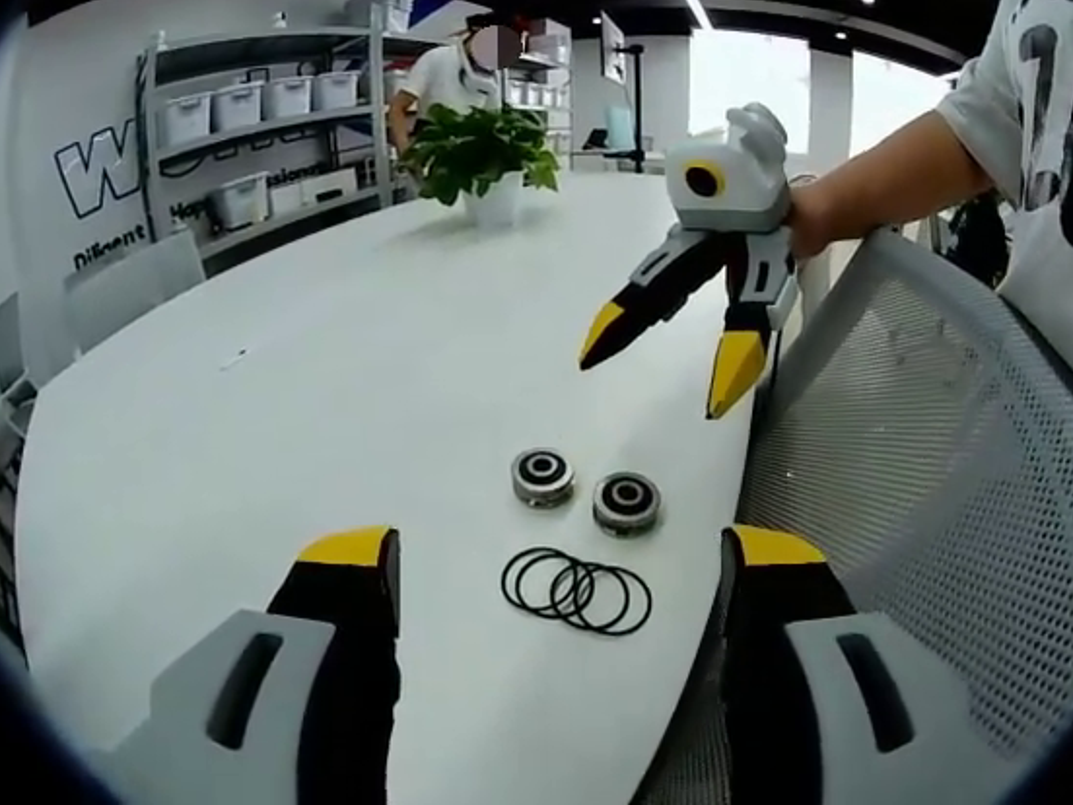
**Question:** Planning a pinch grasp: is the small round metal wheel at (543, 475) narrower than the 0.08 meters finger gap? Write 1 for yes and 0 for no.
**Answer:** 1

